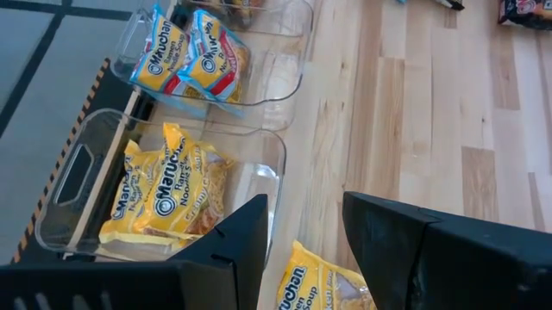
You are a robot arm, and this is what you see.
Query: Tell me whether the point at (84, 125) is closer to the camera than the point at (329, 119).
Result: Yes.
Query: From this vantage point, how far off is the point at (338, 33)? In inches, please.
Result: Close to 19.9 in.
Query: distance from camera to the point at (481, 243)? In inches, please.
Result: Looks like 1.9 in.
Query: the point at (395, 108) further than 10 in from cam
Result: Yes.
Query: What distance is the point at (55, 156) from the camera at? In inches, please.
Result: Looks like 58.1 in.
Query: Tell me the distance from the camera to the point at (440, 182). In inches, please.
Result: 15.6 in.
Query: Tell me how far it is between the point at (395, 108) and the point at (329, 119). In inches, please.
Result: About 4.2 in, straight-line.
